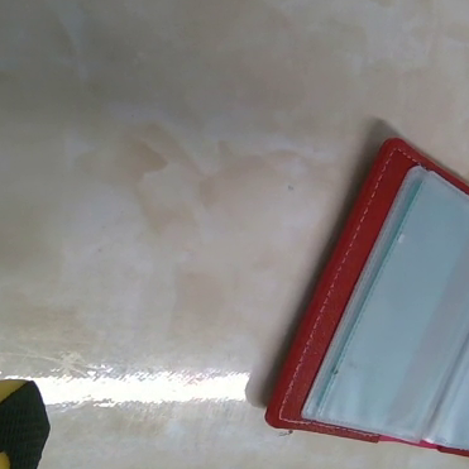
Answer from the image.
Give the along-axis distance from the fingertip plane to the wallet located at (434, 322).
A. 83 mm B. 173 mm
A. 83 mm
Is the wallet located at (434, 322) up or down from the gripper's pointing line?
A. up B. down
B. down
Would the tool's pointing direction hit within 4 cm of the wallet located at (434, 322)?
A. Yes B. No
B. No
